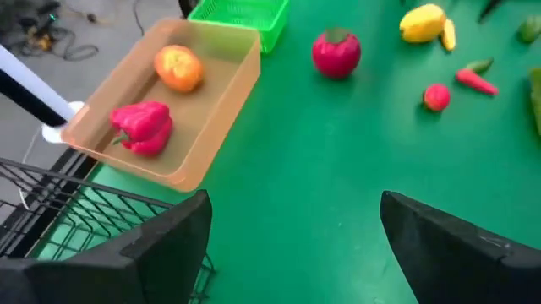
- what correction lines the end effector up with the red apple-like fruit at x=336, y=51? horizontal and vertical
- About 3.0 inches right and 2.4 inches up.
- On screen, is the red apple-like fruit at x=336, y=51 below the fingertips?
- No.
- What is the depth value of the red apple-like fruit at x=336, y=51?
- It's roughly 14.8 inches from the lens.
